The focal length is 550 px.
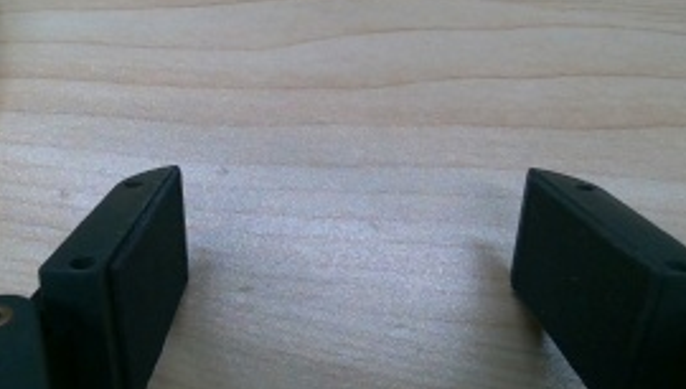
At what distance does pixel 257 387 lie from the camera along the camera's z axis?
98mm

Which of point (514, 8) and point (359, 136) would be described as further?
point (514, 8)

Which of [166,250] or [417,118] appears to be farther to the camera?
[417,118]

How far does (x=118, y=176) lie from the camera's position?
0.12 m

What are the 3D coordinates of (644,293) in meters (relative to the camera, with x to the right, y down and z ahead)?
(0.035, 0.012, 0.067)

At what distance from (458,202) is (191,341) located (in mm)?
60

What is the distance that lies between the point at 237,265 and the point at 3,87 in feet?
0.24

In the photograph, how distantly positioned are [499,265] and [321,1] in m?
0.08

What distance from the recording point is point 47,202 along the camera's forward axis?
0.11 metres

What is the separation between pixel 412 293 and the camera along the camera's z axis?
108 millimetres

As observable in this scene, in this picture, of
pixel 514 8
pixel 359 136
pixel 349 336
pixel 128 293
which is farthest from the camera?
pixel 514 8

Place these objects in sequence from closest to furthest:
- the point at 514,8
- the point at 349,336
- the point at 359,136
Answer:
1. the point at 349,336
2. the point at 359,136
3. the point at 514,8

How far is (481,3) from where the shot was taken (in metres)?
0.14

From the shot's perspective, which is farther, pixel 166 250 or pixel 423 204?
pixel 423 204

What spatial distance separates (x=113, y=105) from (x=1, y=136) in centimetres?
2.5

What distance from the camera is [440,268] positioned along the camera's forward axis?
111mm

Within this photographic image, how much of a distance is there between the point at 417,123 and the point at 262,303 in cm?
5.3

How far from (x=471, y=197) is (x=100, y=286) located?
80 mm

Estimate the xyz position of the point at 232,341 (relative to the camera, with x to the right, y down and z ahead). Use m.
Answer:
(-0.021, 0.027, 0.101)

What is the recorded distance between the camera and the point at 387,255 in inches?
4.37

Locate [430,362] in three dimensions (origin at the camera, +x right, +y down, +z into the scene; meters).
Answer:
(0.016, 0.031, 0.102)

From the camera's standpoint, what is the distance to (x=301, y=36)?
0.14m

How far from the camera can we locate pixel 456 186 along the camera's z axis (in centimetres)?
11.9
